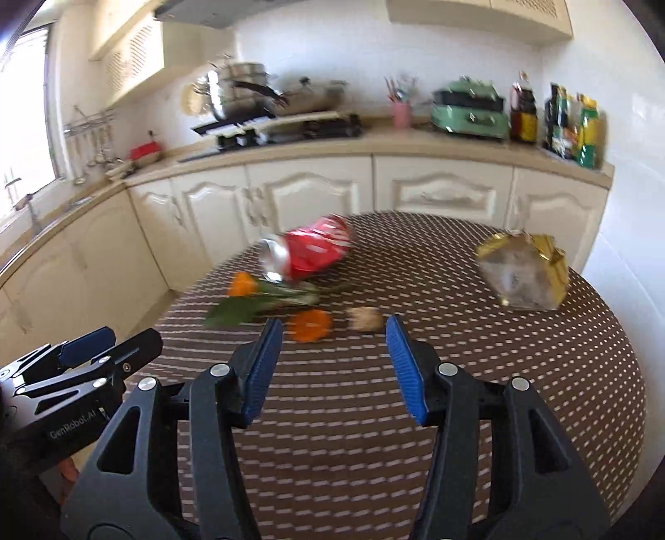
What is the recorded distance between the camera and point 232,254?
100.2cm

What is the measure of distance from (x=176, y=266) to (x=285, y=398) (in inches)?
50.45

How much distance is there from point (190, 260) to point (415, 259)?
1130 mm

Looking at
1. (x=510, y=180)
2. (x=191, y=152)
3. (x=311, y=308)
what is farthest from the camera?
(x=191, y=152)

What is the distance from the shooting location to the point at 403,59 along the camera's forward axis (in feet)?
2.821

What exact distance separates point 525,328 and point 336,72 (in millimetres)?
1224

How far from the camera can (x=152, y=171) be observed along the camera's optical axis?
878 millimetres

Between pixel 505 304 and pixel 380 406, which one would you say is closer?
pixel 380 406

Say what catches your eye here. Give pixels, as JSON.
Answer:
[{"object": "table", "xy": [540, 394]}]

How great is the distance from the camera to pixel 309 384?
0.603ft

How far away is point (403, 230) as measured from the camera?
0.373 metres

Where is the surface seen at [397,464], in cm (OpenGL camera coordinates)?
(4.1, -13.4, -12.1)

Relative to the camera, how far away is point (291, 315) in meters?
0.250

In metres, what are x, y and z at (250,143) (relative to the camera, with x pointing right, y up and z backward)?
(-0.301, 0.407, -0.826)

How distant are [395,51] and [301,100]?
54.7 centimetres

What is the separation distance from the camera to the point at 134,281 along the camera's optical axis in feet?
3.492

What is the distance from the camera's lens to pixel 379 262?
12.27 inches

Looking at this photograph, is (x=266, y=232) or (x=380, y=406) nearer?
(x=380, y=406)
